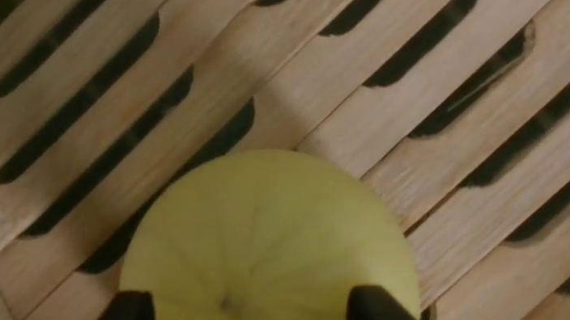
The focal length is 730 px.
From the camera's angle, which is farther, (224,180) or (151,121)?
(151,121)

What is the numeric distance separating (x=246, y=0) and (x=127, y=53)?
0.095 ft

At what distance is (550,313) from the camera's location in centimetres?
16.0

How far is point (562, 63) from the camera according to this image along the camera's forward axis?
0.520 feet

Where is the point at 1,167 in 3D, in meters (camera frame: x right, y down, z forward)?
(-0.064, 0.002, 0.161)

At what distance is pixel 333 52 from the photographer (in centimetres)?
16.0

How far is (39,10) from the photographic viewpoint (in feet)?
0.521

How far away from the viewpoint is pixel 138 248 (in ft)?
0.434

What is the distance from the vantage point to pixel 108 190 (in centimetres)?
16.3

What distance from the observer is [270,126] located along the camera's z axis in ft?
0.527

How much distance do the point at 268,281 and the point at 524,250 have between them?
0.063 meters

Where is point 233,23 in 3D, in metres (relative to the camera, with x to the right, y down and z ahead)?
(-0.011, -0.030, 0.161)

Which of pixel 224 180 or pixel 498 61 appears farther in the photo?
pixel 498 61

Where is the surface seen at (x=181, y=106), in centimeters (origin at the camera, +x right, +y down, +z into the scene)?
(-2.3, -1.2, 16.2)

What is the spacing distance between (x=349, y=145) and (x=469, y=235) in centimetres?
3.1

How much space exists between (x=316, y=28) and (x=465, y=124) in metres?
0.037

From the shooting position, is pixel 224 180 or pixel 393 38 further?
pixel 393 38

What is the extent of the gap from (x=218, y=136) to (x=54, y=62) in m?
0.040

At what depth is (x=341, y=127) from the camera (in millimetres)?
160

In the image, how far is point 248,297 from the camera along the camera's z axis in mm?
125

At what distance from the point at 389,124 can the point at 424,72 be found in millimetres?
13
